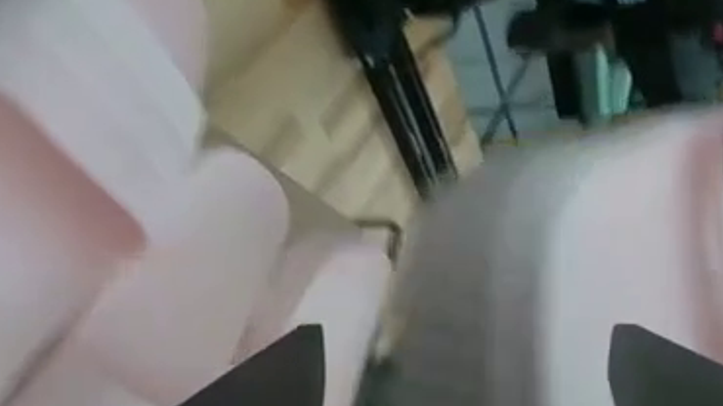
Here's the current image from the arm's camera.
What is the direct line distance between the spot at pixel x=253, y=188 and the spot at pixel x=225, y=280 in centimeters? Tell me briefly.
=> Around 4.9 centimetres.
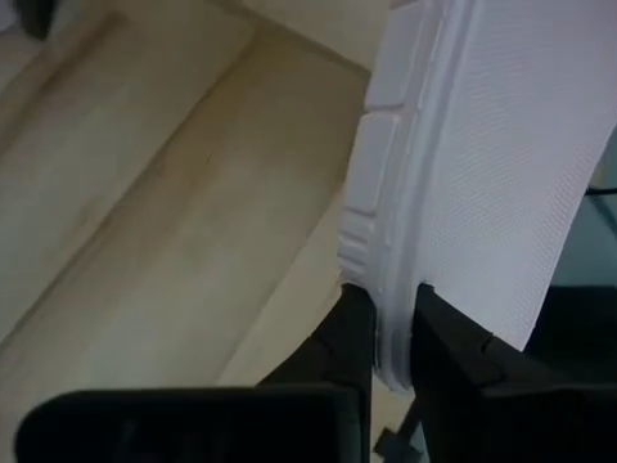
What is the direct line distance between the spot at pixel x=505, y=292 and the spot at pixel x=420, y=233 in centimeters? Tell me briefly.
=> Around 9.8 centimetres.
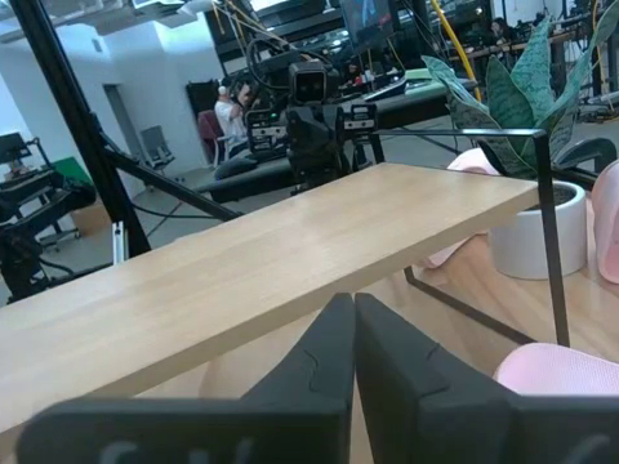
What is the direct line distance between the spot at pixel x=503, y=239 and the spot at pixel x=240, y=255 in centimeters? Tell me briefly.
=> Around 28.7 centimetres.
